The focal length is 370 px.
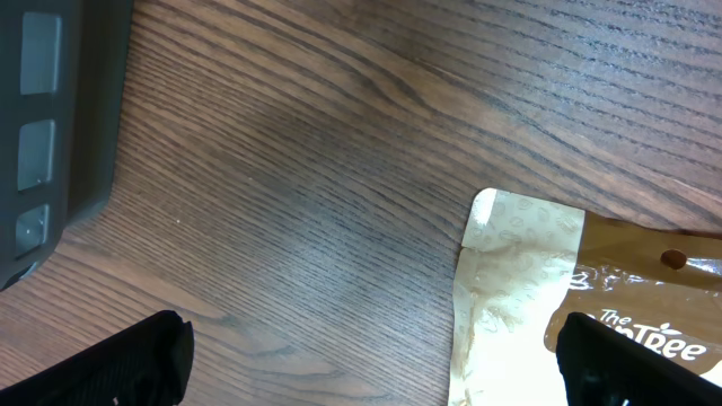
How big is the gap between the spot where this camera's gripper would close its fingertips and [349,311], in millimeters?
102

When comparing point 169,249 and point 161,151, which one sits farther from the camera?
point 169,249

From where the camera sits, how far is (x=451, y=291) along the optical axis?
17.8 centimetres

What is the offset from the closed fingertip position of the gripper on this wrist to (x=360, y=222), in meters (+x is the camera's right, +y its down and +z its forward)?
(0.000, -0.025, 0.080)

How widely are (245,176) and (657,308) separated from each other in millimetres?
185

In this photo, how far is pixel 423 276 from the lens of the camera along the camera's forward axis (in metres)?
0.178

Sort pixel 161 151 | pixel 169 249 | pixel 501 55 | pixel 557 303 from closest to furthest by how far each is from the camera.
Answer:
pixel 501 55 → pixel 557 303 → pixel 161 151 → pixel 169 249

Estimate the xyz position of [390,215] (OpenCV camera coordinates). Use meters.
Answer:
(0.013, 0.006, 0.171)

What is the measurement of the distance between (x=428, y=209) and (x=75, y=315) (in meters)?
0.242

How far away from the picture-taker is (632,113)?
13.7 cm

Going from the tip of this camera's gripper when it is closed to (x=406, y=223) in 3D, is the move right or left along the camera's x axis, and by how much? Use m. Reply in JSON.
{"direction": "right", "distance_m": 0.021}

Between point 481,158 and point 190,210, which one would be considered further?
point 190,210

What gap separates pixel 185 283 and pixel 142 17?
13.9cm

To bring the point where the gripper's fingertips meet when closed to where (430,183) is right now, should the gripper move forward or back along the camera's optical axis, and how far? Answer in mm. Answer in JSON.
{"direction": "forward", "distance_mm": 67}

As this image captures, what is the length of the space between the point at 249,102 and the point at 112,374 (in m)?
0.126

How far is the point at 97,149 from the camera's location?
0.574ft

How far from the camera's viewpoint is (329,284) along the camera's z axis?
19.1 cm

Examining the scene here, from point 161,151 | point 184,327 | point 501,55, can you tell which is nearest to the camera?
point 184,327

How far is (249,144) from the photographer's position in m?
0.173

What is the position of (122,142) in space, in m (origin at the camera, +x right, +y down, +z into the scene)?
(-0.124, -0.032, 0.187)

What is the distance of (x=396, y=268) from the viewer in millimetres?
180

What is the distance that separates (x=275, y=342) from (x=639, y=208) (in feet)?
0.631

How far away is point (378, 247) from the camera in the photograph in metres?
0.178

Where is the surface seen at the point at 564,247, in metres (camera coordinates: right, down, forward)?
(0.086, 0.019, 0.156)

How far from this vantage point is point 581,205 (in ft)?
0.500

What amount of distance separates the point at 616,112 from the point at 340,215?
0.398 feet

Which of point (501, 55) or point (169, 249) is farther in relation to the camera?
point (169, 249)
